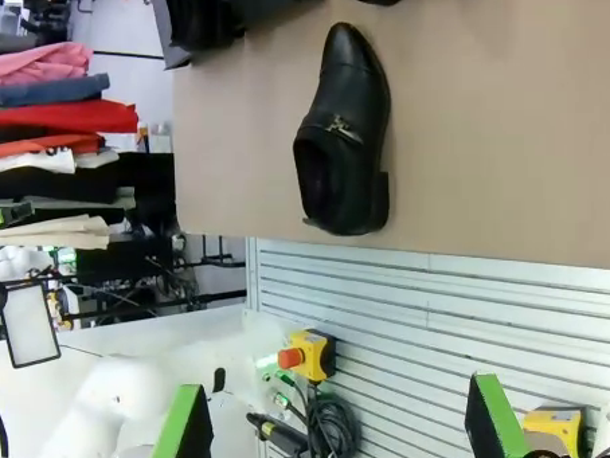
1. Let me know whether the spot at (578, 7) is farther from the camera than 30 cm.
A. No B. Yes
B
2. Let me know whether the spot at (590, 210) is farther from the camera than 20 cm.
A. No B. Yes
B
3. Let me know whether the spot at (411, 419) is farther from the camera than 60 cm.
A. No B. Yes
B
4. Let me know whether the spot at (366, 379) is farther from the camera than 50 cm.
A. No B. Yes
B
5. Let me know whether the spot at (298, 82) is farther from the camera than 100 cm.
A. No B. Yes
A
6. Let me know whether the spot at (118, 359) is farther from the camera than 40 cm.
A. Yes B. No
A
